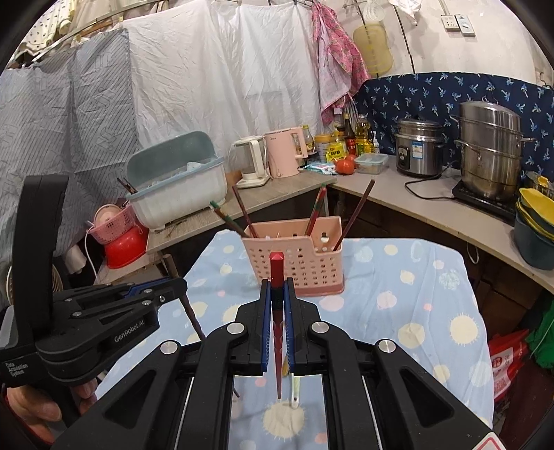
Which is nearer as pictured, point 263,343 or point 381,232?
point 263,343

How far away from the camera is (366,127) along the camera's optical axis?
1.027m

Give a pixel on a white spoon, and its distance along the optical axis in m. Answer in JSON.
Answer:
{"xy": [294, 393], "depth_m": 0.249}

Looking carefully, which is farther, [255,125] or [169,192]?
[255,125]

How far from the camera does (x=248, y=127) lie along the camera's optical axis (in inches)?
41.08

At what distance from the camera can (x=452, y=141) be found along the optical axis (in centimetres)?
78.8

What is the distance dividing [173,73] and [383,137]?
1309 millimetres

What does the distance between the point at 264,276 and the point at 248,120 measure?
897 mm

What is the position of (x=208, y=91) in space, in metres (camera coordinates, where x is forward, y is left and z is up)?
(0.866, 0.330, 0.648)

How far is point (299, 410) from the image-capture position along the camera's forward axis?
8.78 inches

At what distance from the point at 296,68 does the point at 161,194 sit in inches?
40.72

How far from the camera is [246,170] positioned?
1032 mm

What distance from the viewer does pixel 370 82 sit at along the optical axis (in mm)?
1059

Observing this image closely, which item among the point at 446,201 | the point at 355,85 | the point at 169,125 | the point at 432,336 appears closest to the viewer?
the point at 432,336

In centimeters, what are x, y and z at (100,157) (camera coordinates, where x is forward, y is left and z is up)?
(71.1, 81.5, 32.3)

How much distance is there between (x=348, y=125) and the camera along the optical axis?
1.136 m

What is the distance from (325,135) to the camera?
3.629 feet

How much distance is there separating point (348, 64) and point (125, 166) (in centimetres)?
131.8

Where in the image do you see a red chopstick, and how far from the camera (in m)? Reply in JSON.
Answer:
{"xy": [277, 273], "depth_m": 0.111}
